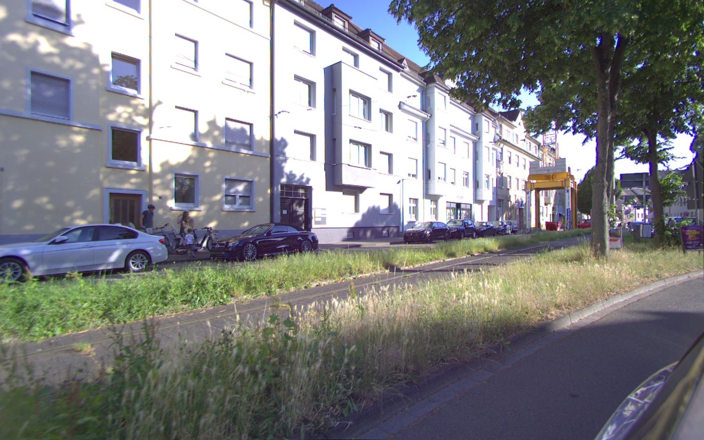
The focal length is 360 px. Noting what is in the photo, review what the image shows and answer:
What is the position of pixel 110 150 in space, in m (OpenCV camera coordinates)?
(-11.02, -2.90, 16.96)

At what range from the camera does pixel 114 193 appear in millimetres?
14517

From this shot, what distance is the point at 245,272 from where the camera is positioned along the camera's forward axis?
292 inches

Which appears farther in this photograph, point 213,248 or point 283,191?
point 283,191

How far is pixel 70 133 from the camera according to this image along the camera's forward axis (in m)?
13.2

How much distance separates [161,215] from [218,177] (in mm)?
3178

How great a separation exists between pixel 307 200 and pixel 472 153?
25.9 metres

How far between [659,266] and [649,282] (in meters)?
2.53

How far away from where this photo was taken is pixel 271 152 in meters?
20.0

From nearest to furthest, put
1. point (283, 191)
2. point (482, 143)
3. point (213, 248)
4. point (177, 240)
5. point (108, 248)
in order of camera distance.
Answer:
point (108, 248) < point (213, 248) < point (177, 240) < point (283, 191) < point (482, 143)

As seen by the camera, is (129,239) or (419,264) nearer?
(129,239)

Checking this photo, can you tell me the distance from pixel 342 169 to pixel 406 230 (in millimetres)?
6135

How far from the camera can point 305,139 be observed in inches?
871

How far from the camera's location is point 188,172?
16.5 meters

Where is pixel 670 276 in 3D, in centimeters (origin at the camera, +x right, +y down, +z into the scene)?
(785, 142, 885)

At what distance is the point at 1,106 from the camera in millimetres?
11819

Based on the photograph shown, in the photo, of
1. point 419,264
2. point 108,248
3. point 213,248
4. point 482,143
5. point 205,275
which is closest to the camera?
point 205,275

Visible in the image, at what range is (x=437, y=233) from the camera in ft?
82.5

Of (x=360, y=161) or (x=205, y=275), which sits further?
(x=360, y=161)

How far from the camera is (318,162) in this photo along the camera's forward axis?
2252 cm

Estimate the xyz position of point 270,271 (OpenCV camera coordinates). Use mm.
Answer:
(-1687, 1176, 7993)

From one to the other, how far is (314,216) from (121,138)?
10.6 metres

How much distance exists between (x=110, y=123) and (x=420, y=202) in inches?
940
